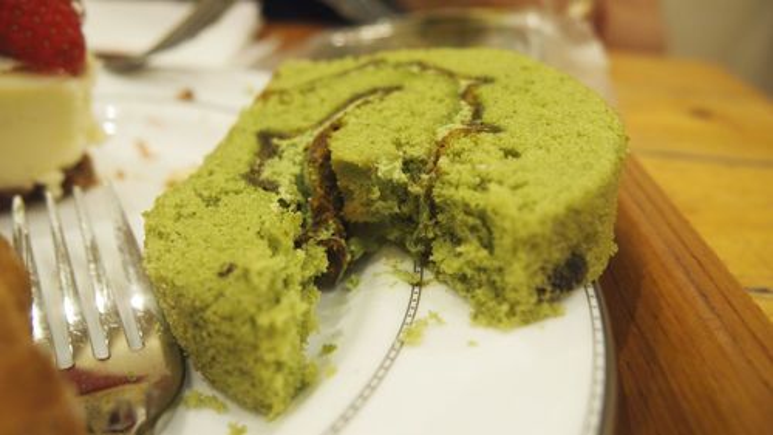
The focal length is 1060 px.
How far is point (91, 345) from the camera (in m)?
0.178
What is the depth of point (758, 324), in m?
0.178
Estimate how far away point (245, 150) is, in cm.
20.7
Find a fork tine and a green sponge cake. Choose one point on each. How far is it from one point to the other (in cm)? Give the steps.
Fork tine: at (39, 296), depth: about 19.1 cm
Green sponge cake: at (373, 184), depth: about 19.4 cm
Difference in the image plane: about 6.4 cm
Depth difference = 19.4 - 19.1 = 0.3 cm
Total distance = sqrt(difference in the image plane^2 + depth difference^2) = sqrt(6.4^2 + 0.3^2) = 6.4 cm
